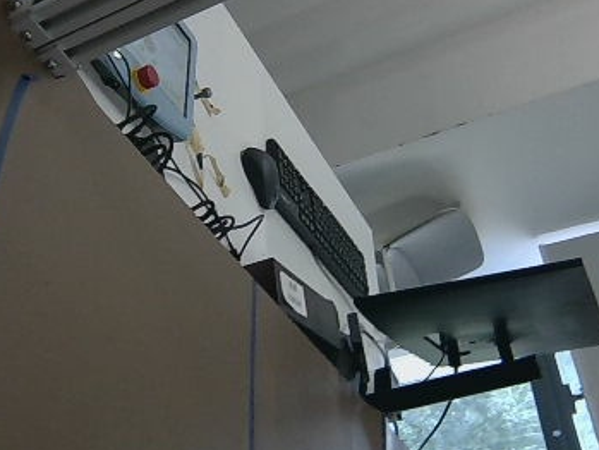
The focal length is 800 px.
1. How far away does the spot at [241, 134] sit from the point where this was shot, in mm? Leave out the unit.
1336
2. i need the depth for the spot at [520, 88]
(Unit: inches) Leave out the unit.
96.6
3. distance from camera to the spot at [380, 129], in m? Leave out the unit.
2.603
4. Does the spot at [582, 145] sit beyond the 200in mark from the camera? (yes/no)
No
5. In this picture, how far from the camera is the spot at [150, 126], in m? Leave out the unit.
1.016
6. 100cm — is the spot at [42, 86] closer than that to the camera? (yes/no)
Yes
